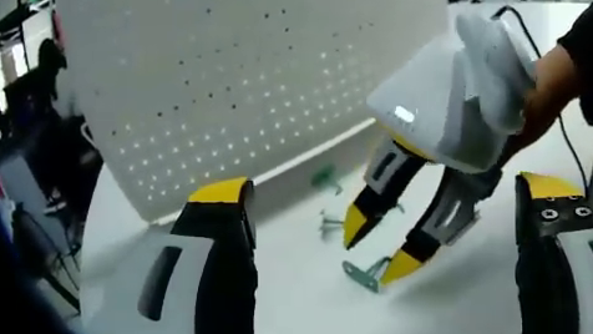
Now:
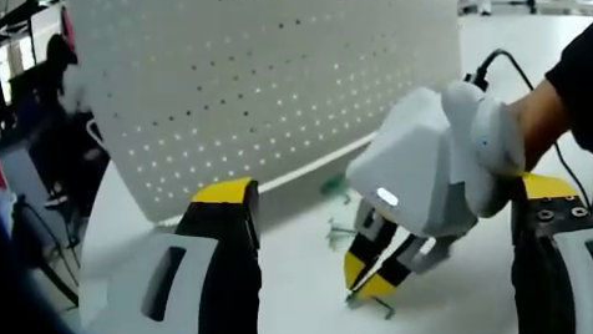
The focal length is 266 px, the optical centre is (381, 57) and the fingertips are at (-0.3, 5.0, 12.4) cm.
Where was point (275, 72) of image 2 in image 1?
[263, 64]
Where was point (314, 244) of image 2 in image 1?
[308, 236]
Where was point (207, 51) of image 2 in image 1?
[193, 45]
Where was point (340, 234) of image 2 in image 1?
[333, 226]
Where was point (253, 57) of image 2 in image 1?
[240, 49]
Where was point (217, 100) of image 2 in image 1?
[205, 94]
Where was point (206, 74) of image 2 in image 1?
[193, 68]
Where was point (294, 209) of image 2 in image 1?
[287, 201]
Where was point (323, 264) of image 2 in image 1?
[317, 256]
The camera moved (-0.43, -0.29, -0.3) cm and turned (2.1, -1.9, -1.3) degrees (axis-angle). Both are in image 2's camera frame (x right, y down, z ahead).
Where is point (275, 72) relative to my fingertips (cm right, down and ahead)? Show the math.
Match in image 1: (263, 64)
Lens distortion: small
Corrected for the turn = (263, 64) rotated by (-2.1, 1.9, 1.3) degrees = (273, 71)
Parallax in x = 273 - 275 = -2 px, too small to triangulate
Depth: about 34.1 cm
Right of the camera: about -14.4 cm
Down from the camera: about 2.2 cm
From the fingertips = (right, down, depth) - fingertips = (-14.4, 2.2, 34.1) - (-0.3, 5.0, 12.4) = (-14.1, -2.8, 21.7) cm
Would closing now pinch that exact spot? no
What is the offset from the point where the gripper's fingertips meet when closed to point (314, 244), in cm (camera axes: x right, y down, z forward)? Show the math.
Match in image 1: (308, 236)
Lens distortion: too large to triangulate
Depth: about 24.0 cm
Right of the camera: about -7.6 cm
Down from the camera: about 21.4 cm
From the fingertips = (right, down, depth) - fingertips = (-7.6, 21.4, 24.0) - (-0.3, 5.0, 12.4) = (-7.3, 16.4, 11.6) cm
Would closing now pinch that exact spot? no
